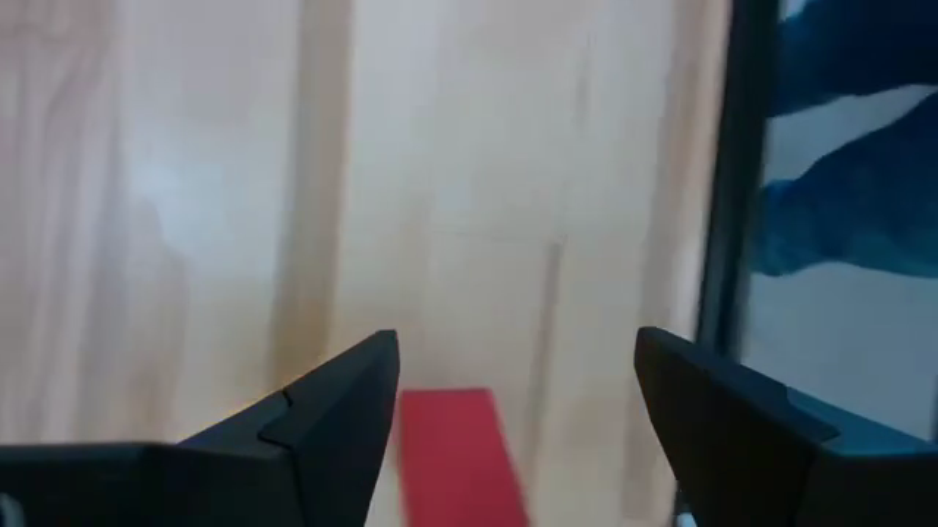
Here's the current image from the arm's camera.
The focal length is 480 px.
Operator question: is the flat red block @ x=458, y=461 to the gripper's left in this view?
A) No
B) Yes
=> B)
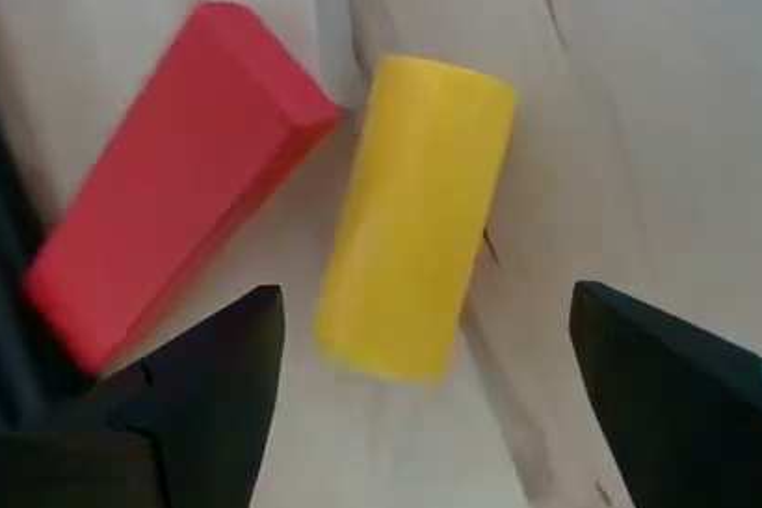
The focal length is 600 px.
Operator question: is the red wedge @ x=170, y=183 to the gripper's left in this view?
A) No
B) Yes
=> B)
